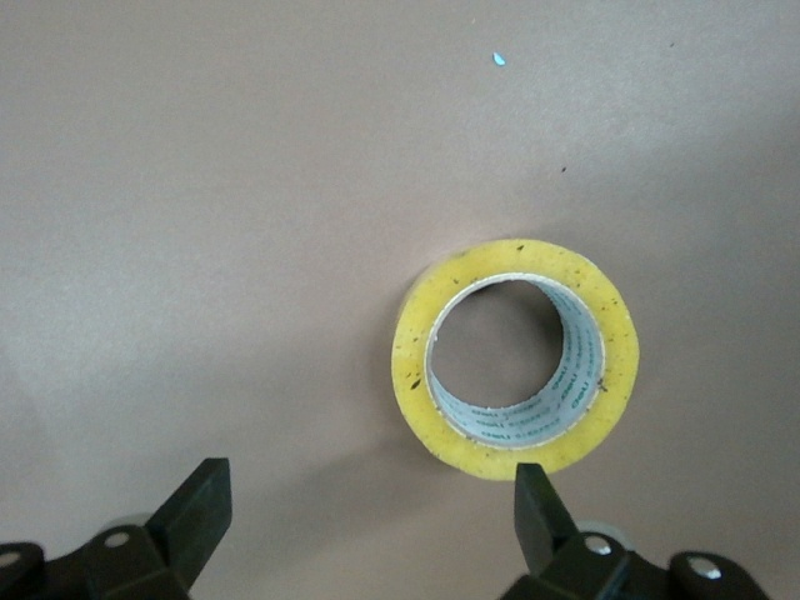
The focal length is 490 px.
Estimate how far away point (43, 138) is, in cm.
25.3
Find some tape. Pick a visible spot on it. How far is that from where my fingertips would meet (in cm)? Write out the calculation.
Where the fingertips would meet: pixel (373, 488), depth ≈ 16.4 cm
Tape: pixel (554, 428), depth ≈ 22.8 cm
Forward = object depth - fingertip depth = 22.8 - 16.4 = 6.4 cm
Right of the fingertips ≈ 8.1 cm
Down from the fingertips ≈ -0.4 cm
Total distance = √(forward² + right² + down²) = √(6.4² + 8.1² + (-0.4)²) = 10.3 cm
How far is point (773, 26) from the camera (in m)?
0.247
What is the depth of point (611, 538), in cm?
10.6
